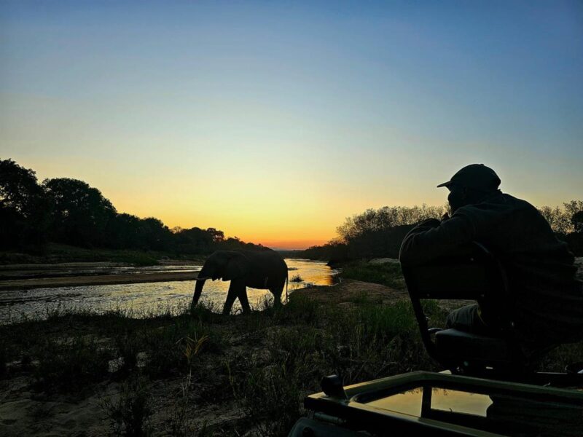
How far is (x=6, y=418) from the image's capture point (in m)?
3.66

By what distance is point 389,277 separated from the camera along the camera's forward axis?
3123 centimetres

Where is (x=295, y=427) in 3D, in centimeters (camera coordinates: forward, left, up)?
(128, -1, -70)

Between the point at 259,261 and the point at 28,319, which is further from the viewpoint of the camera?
the point at 259,261

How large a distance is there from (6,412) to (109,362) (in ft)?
5.07

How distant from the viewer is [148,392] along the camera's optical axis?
419 centimetres

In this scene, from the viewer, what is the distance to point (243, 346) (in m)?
6.48

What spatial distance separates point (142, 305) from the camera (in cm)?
1398

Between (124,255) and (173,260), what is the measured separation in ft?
33.1

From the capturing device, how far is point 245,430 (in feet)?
10.7

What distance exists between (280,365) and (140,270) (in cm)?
3446

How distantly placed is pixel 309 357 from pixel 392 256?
72.4 meters

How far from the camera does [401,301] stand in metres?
10.2

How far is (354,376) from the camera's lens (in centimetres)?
438

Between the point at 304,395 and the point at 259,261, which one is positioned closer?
the point at 304,395

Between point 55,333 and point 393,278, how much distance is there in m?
25.4

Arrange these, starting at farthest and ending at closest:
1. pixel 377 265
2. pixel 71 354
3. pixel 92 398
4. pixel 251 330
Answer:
pixel 377 265
pixel 251 330
pixel 71 354
pixel 92 398

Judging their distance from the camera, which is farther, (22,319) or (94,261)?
(94,261)

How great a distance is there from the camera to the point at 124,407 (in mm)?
3381

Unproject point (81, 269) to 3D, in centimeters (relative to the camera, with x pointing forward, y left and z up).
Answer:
(3394, 1876, -453)

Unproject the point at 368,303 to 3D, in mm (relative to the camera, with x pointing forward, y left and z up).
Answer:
(13414, -2721, -3004)

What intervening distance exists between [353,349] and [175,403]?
2470 mm

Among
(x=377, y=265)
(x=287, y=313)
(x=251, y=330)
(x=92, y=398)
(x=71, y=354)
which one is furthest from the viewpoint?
(x=377, y=265)
